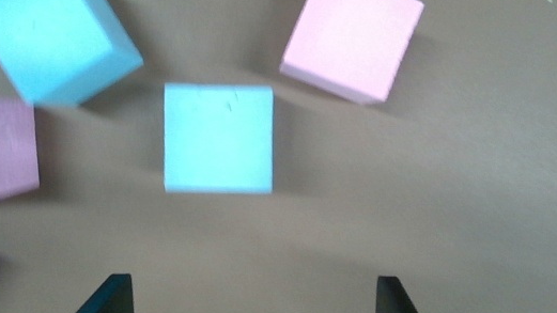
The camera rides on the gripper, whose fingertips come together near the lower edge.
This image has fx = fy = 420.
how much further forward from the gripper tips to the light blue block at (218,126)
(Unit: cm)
The remaining forward travel before the fingers are even with the light blue block at (218,126) is 7.5 centimeters.
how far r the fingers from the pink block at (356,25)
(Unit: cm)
The straight-line distance between the gripper tips and the pink block at (356,25) is 15.3 centimeters.
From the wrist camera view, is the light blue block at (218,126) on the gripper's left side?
yes
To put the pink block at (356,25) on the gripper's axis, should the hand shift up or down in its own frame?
In gripper coordinates, the vertical direction toward the pink block at (356,25) is up.
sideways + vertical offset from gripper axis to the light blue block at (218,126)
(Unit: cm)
To center the light blue block at (218,126) on the tool axis, the gripper moves 2.4 centimeters to the left and 6.5 centimeters up.
